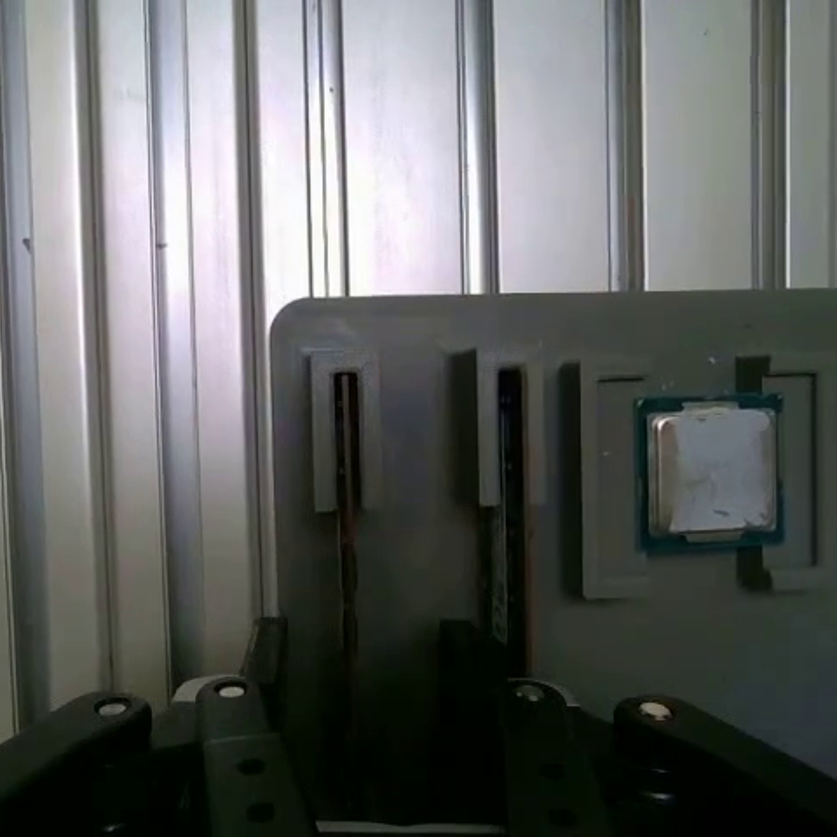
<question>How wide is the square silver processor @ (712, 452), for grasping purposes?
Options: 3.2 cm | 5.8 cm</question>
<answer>3.2 cm</answer>
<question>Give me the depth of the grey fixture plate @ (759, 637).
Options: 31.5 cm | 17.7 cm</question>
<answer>17.7 cm</answer>
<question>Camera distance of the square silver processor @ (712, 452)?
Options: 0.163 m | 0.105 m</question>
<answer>0.163 m</answer>
